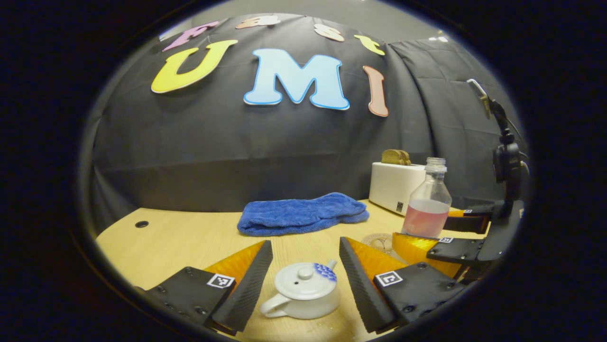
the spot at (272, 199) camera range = 49.0 cm
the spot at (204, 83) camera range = 34.4 cm
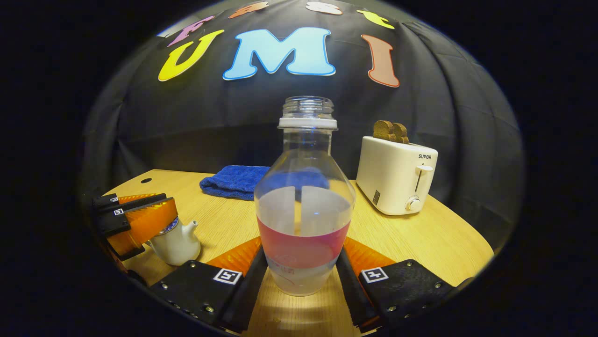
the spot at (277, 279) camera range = 9.9 cm
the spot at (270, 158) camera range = 44.1 cm
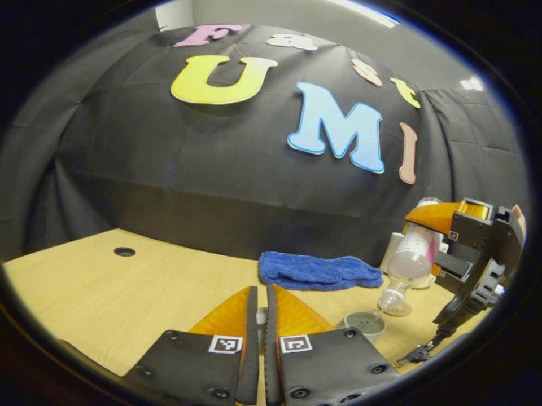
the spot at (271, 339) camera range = 6.3 cm
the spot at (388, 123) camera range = 57.9 cm
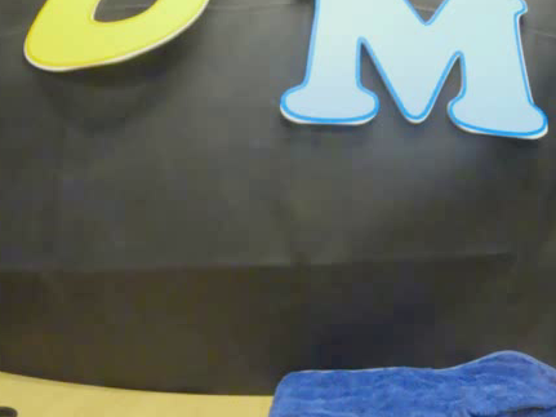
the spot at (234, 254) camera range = 50.2 cm
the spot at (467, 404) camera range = 34.8 cm
